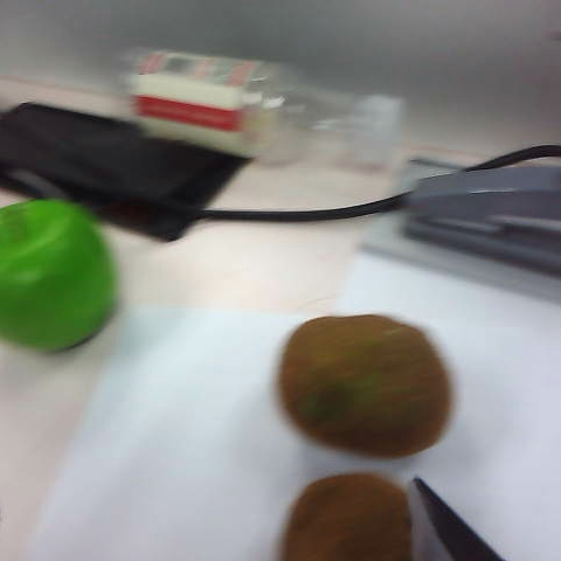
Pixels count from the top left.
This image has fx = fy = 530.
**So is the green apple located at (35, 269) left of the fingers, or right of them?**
Left!

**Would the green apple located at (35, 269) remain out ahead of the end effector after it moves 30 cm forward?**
No

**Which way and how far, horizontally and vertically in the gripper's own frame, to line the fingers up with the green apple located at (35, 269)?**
Left by 9.3 cm, down by 4.4 cm

